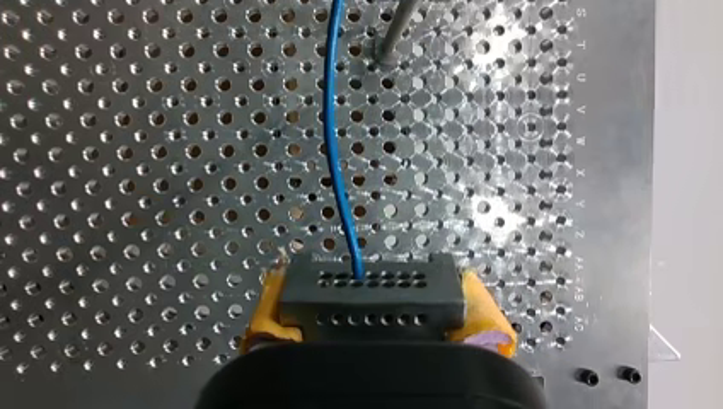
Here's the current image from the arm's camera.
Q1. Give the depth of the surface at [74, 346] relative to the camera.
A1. 32.2 cm

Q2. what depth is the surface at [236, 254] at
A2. 32.0 cm

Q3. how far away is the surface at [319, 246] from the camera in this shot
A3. 32.3 cm

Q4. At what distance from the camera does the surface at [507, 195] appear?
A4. 32.9 cm

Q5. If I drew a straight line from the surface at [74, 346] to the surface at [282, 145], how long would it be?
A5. 18.1 cm

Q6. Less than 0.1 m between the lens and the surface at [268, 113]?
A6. nope

